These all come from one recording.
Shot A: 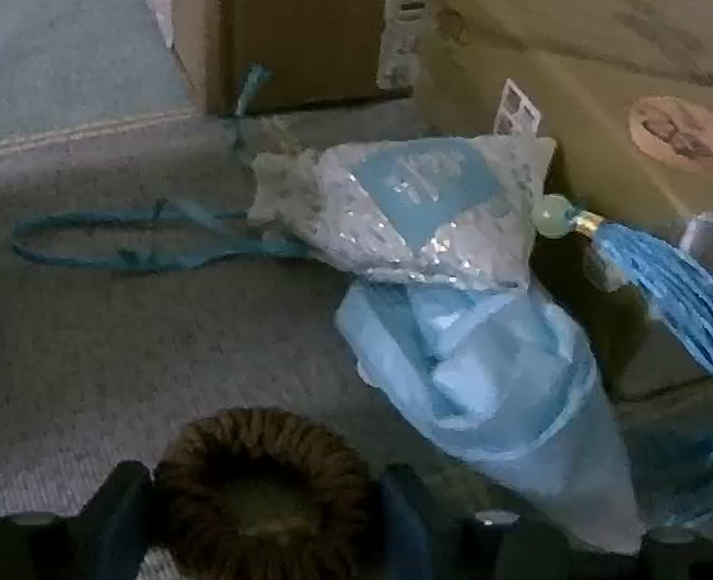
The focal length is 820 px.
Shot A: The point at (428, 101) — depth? Its depth is about 10.4 in.
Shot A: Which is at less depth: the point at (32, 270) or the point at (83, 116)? It looks like the point at (32, 270) is nearer.
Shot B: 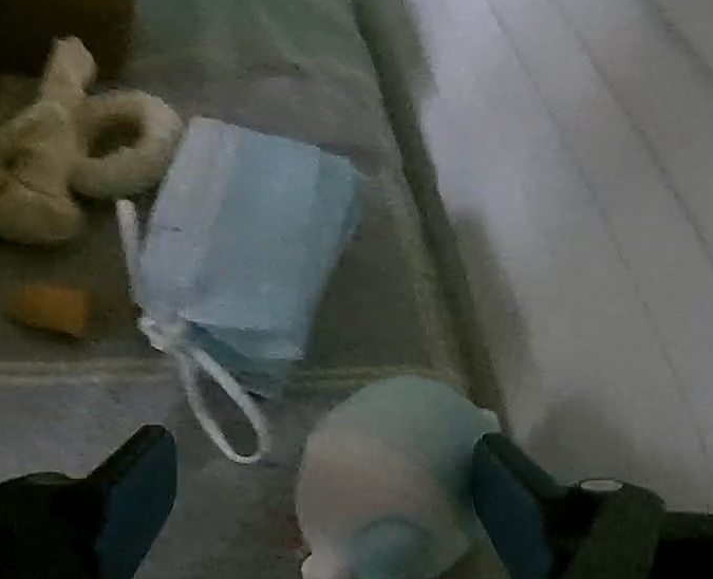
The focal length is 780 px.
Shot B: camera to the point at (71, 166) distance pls About 8.7 in.
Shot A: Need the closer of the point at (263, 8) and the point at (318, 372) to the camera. Looks like the point at (318, 372).
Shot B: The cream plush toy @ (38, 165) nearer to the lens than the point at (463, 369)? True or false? true
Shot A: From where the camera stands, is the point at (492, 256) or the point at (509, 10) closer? Should be the point at (492, 256).
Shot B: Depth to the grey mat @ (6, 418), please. Roughly 7.4 in.
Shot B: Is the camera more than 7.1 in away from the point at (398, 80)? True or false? true
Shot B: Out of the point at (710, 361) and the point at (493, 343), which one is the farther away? The point at (493, 343) is the farther one.
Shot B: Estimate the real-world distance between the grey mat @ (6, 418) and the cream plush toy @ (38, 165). About 2.9 in apart.
